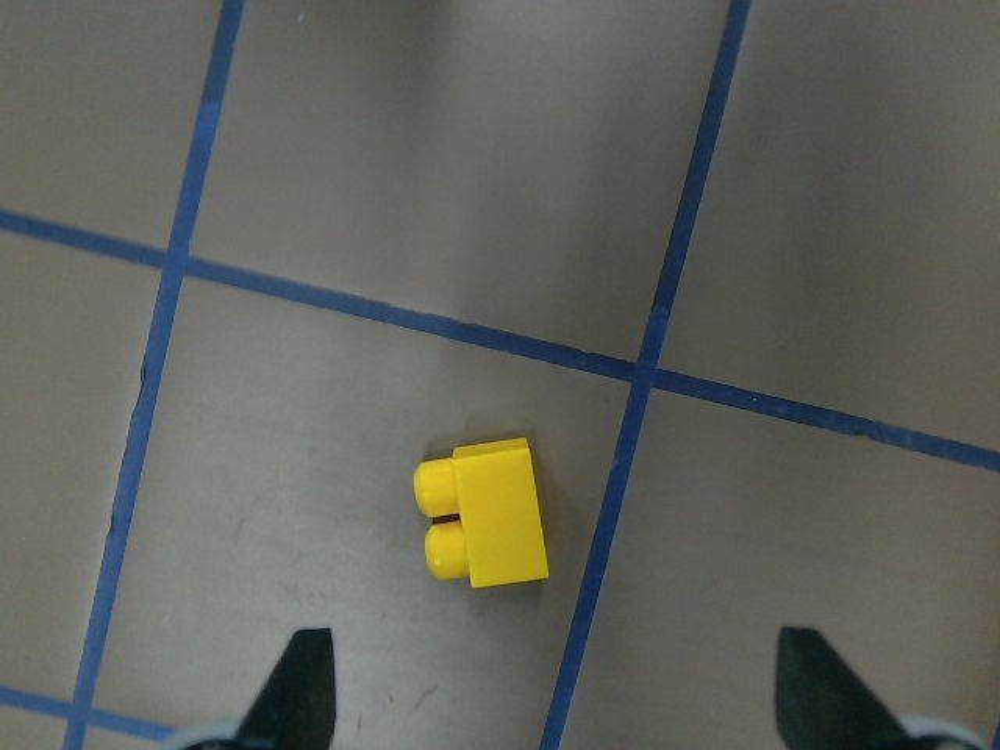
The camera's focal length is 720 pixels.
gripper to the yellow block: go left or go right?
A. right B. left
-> B
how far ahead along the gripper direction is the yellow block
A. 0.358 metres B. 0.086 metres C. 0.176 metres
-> C
